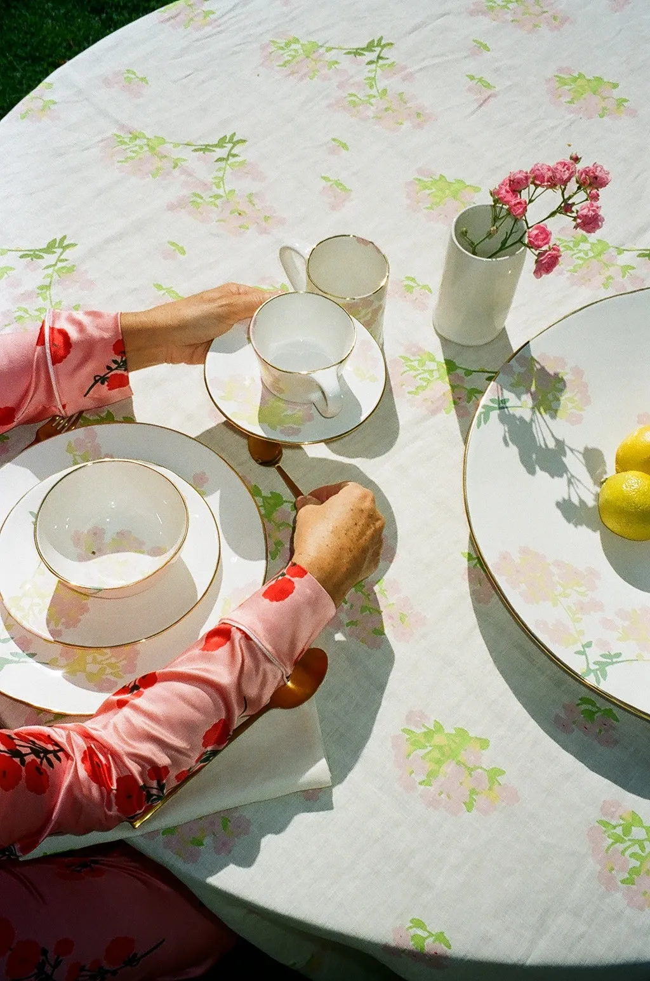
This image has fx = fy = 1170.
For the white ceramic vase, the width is 6.6 cm.
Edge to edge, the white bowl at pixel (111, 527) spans 12.3 cm.
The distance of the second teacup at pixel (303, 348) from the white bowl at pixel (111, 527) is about 22.3 cm.
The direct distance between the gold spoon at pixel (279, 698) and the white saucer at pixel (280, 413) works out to 23.4 cm.
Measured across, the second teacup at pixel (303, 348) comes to 8.5 cm.
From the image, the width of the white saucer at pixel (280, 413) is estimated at 14.7 cm.
